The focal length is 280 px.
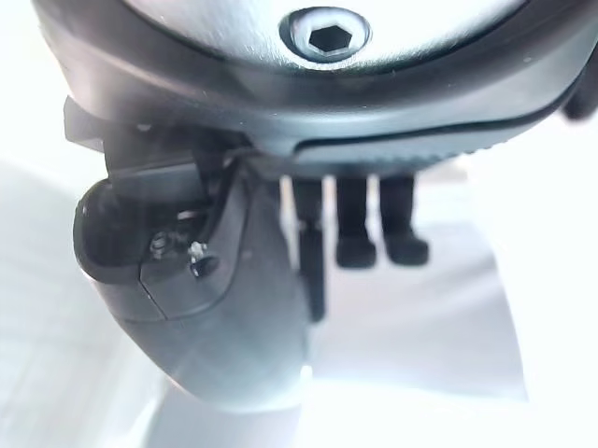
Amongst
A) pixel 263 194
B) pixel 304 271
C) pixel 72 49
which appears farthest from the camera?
pixel 304 271

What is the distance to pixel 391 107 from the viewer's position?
48 millimetres

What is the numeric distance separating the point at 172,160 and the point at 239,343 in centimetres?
4.4

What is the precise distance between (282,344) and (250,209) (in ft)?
0.128

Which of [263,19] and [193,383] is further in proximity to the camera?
[193,383]

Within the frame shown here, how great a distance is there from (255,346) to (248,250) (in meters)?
0.027

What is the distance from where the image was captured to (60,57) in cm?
4.4

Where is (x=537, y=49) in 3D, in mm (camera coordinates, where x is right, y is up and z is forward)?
(36, 28, 43)

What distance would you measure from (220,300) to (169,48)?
45mm

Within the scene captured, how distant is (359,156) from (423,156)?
0.047 feet

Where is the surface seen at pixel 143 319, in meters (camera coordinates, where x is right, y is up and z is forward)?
(-0.032, -0.018, 0.057)

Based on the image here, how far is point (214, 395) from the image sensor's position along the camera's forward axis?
0.068 meters

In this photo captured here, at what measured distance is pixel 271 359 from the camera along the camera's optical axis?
0.244 ft

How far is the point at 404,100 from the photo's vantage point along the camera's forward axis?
4.8 cm

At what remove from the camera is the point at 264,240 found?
0.213 feet

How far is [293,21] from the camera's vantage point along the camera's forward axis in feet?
0.139

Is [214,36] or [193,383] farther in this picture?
[193,383]

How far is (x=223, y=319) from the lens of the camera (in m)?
0.062

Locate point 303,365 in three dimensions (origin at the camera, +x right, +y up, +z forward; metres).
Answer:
(0.000, -0.040, 0.081)

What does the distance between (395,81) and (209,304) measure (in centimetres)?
5.4

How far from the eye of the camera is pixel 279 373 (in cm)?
7.5

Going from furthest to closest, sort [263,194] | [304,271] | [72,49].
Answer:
[304,271], [263,194], [72,49]
